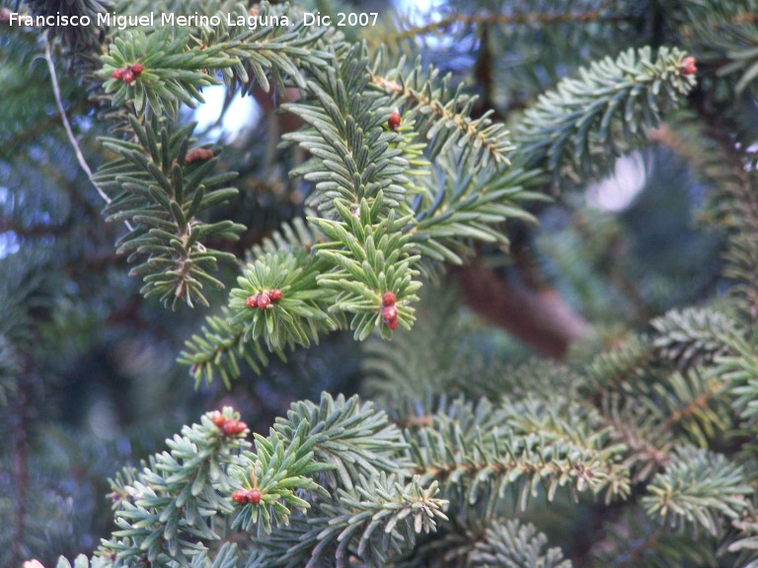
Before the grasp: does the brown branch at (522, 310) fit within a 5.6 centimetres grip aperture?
Yes.
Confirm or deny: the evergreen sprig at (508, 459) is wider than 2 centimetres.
Yes.
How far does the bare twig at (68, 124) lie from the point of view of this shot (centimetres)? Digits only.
37.2
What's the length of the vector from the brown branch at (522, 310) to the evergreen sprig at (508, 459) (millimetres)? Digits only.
175
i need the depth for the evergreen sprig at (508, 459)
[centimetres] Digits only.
33.9
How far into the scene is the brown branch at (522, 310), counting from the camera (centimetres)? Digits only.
50.6
